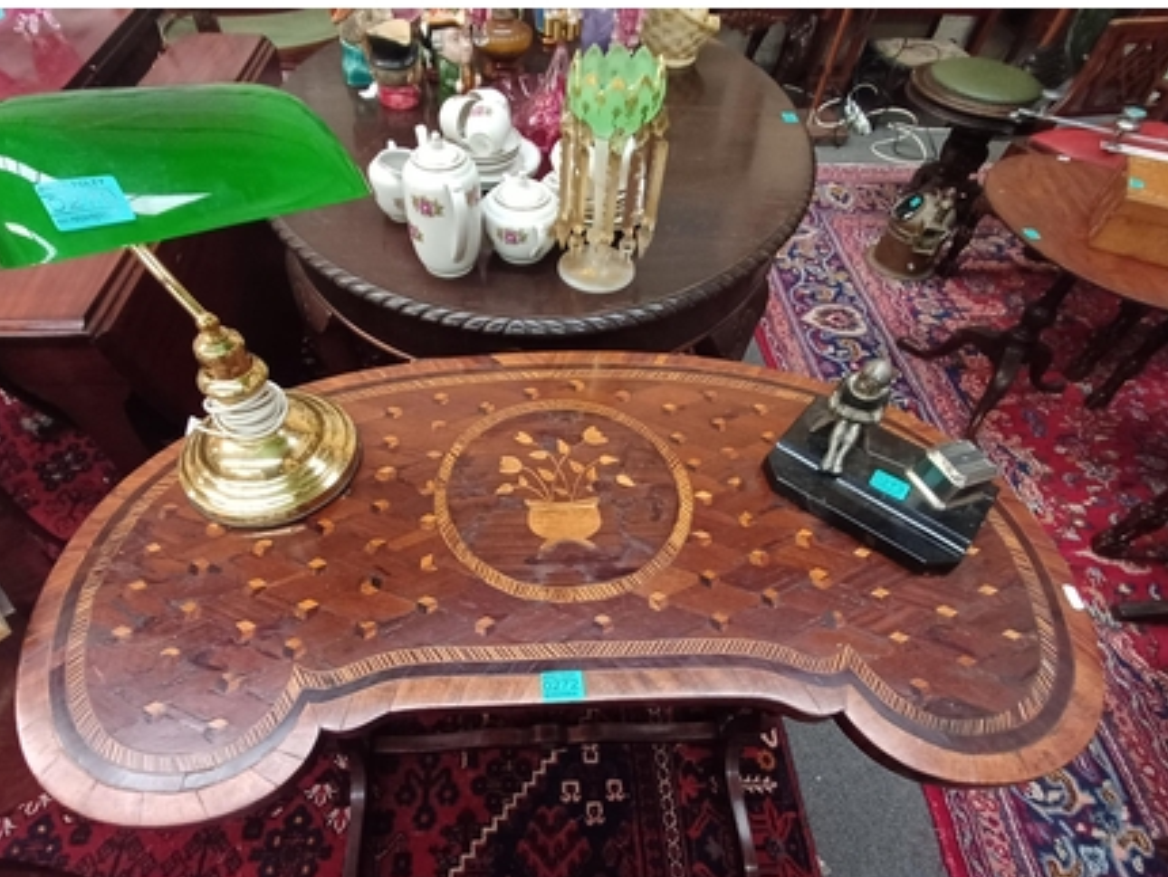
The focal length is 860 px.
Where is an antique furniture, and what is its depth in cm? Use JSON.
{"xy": [531, 598], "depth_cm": 85.1}
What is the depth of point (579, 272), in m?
1.146
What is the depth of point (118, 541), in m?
0.898
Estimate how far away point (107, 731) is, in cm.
78.4
